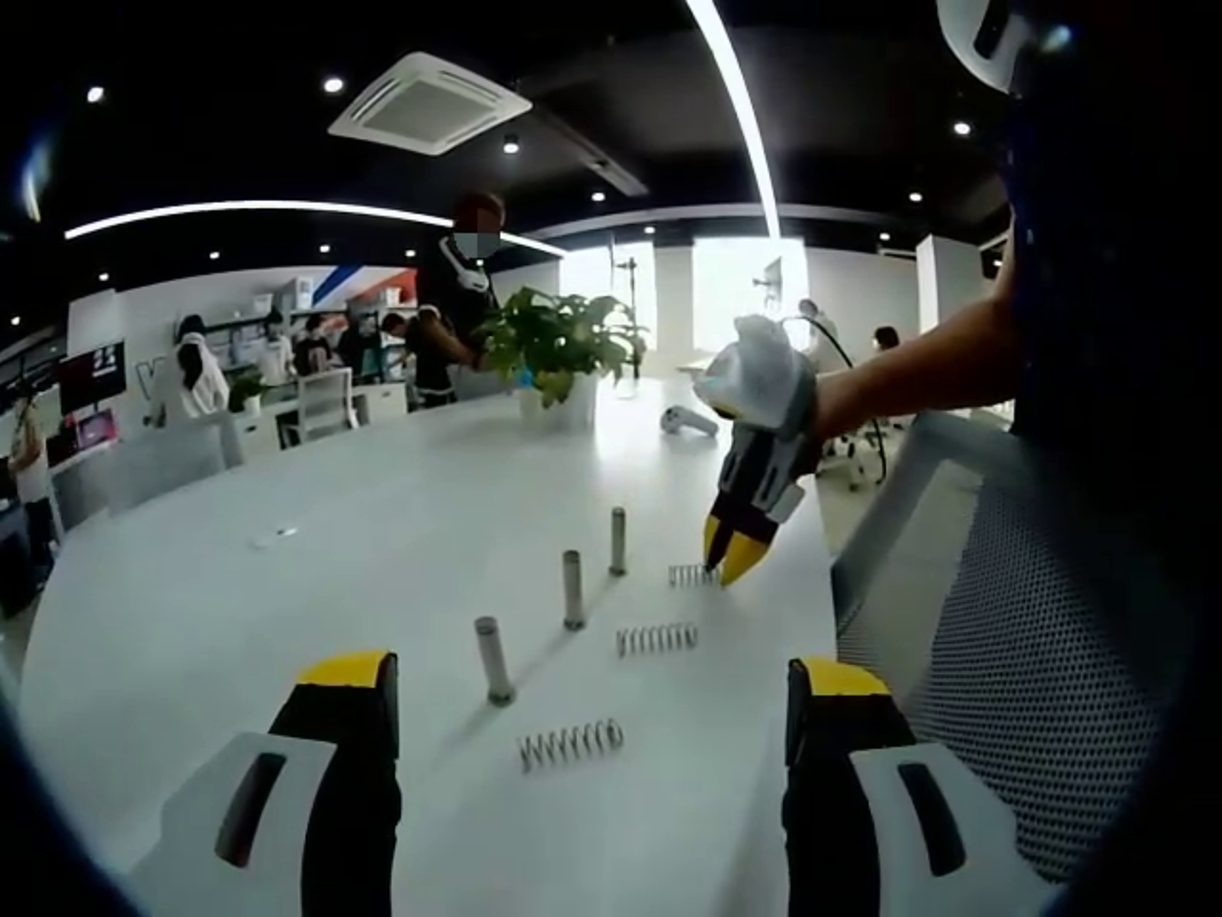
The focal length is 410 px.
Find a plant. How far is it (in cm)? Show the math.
Pixel: (554, 339)
Endpoints: (529, 374), (606, 297)
Size in the image = √((606 - 529)² + (374 - 297)²) = 109 px
True size ≈ 23.1 cm
Distance = focal length × true size / size in the image = 410 × 23.1 / 109 = 86.9 cm
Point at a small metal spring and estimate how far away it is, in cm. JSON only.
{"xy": [575, 744], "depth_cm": 17.6}
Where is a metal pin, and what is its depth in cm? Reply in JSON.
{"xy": [503, 692], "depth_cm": 20.2}
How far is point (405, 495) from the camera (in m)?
0.530
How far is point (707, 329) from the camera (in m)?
4.704
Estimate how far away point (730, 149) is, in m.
2.920
